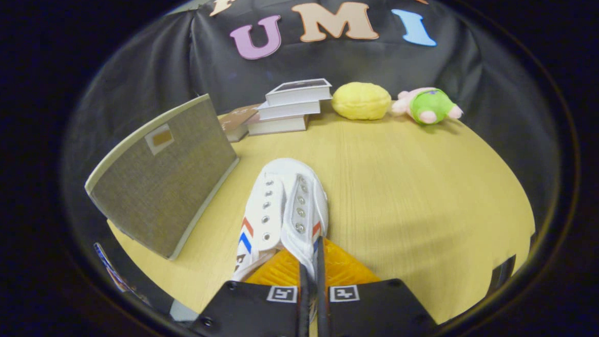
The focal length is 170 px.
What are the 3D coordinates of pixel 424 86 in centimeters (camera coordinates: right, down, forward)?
(57.9, -46.8, 54.7)

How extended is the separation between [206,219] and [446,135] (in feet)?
1.872

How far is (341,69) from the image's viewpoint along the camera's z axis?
2.198 feet

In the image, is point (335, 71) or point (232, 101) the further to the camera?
point (232, 101)

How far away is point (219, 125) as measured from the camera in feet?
0.946

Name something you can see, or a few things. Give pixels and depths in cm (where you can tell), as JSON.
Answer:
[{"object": "table", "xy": [418, 201], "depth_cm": 18.6}, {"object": "storage box", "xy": [162, 180]}, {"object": "white shoe", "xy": [285, 210]}]

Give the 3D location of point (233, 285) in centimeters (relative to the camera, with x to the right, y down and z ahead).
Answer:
(-3.7, 6.9, 6.2)

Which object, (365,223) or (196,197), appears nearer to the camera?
(365,223)

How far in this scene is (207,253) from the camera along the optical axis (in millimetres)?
179

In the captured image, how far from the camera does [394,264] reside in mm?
129

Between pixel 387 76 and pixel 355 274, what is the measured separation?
2.859 feet

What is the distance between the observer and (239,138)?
17.62 inches

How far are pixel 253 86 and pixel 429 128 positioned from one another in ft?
2.845

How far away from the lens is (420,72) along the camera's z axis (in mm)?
510

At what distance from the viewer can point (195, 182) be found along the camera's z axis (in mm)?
237

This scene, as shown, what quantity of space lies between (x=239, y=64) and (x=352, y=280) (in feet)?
3.463

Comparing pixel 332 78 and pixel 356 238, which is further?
pixel 332 78

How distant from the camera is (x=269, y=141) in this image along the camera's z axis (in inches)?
16.09
